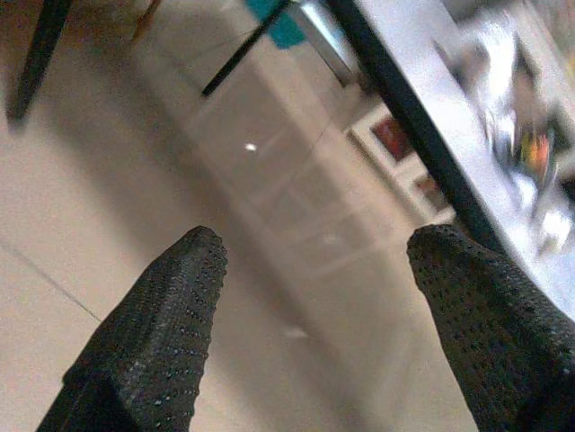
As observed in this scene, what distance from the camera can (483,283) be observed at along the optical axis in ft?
0.23

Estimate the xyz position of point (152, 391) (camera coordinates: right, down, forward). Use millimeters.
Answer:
(-23, 29, 60)

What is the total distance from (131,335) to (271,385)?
0.86 meters

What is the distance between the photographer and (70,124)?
805mm

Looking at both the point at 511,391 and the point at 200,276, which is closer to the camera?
the point at 511,391

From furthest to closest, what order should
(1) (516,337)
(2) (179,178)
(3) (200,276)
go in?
(2) (179,178) → (3) (200,276) → (1) (516,337)

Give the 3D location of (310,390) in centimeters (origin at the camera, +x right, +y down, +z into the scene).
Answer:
(4.9, 43.1, 89.7)

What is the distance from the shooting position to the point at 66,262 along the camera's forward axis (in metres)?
0.69

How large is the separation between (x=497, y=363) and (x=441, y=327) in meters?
0.02

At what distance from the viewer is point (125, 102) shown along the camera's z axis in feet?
2.92

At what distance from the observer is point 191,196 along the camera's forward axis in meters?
0.90

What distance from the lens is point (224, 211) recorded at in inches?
37.50

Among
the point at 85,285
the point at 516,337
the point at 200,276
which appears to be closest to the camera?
the point at 516,337

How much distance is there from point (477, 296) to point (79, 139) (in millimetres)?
909

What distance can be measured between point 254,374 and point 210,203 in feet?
1.38

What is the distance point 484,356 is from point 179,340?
0.06 meters

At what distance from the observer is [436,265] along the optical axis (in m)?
0.09

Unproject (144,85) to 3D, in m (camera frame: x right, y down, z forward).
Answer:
(-0.381, -0.337, 0.947)

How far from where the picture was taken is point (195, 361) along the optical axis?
76 mm

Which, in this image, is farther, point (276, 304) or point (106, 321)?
point (276, 304)

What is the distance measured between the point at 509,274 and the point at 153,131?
0.95 m

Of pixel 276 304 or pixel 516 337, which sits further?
pixel 276 304

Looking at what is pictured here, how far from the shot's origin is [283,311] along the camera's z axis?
0.94 meters
